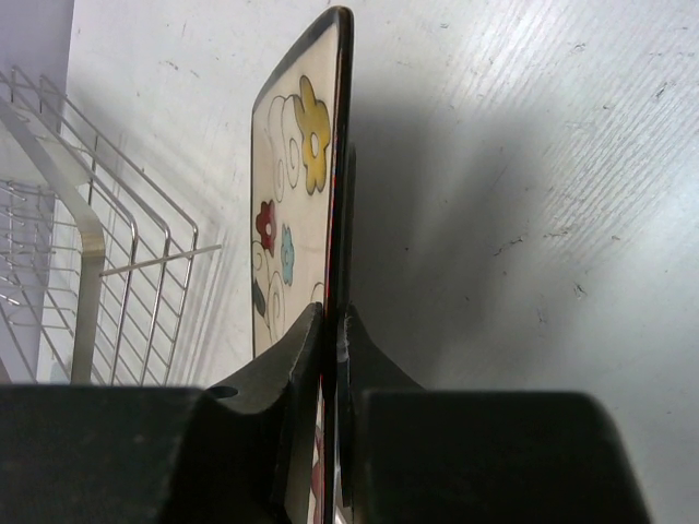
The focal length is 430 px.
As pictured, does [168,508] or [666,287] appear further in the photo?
[666,287]

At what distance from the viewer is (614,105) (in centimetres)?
17.0

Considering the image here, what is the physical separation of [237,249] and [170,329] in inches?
5.84

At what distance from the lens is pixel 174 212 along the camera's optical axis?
40.2cm

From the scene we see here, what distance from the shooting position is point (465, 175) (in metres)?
0.214

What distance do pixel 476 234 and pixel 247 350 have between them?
222 millimetres

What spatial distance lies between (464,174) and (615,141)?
0.216ft

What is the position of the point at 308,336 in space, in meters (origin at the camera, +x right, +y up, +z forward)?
(-0.011, -0.018, 0.114)

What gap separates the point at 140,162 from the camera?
0.433 meters

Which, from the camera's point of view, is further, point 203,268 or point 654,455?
point 203,268

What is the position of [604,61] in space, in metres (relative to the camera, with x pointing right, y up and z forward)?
(0.102, 0.083, 0.170)

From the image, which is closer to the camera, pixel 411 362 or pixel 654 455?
pixel 654 455

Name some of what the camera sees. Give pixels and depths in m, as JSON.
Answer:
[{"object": "square flowered plate", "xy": [289, 209], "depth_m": 0.195}]

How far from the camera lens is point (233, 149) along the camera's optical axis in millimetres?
332

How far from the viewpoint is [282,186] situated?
0.681ft

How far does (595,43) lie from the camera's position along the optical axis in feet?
0.561

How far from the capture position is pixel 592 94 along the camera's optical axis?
0.174 metres

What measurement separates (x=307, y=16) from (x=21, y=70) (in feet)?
1.412
